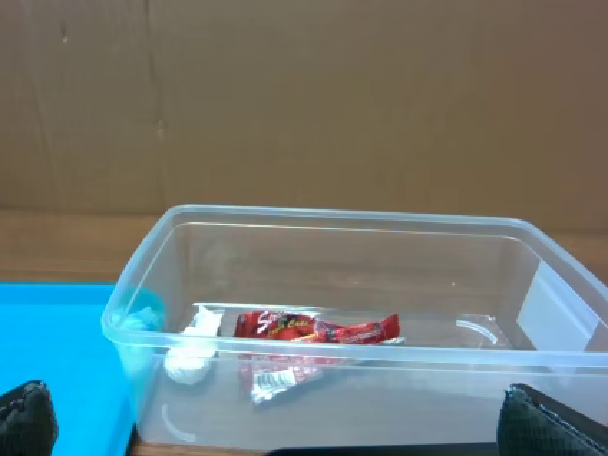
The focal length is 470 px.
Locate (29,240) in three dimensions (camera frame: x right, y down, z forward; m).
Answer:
(-0.336, 0.015, 0.545)

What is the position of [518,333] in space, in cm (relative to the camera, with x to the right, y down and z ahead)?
(18.1, 9.0, 40.4)

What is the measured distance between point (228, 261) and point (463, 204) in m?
0.362

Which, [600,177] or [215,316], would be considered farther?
[600,177]

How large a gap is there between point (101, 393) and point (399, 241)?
27.4 cm

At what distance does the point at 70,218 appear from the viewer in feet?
1.994

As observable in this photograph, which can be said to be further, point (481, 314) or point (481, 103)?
point (481, 103)

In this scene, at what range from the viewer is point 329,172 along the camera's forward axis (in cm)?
61.5

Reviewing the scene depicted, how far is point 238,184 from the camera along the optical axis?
619 millimetres

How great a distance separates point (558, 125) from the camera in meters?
0.597

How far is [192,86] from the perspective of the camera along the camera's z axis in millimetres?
562

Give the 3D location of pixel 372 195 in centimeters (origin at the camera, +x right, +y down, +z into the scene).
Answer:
(9.0, -4.3, 63.0)

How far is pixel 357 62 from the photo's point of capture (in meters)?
0.556

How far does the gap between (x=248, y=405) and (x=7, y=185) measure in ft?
1.732

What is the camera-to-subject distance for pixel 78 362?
355mm

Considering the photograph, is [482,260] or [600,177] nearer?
[482,260]

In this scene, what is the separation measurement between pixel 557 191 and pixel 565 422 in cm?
63.7

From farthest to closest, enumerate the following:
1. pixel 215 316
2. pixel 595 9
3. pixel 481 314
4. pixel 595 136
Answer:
pixel 595 136, pixel 595 9, pixel 481 314, pixel 215 316

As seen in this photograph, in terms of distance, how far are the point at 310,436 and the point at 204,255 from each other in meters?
0.195

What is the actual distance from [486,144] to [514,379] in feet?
1.351

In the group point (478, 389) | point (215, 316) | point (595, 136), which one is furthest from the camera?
point (595, 136)

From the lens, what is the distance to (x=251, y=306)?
43.8 centimetres

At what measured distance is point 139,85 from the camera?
0.559 metres
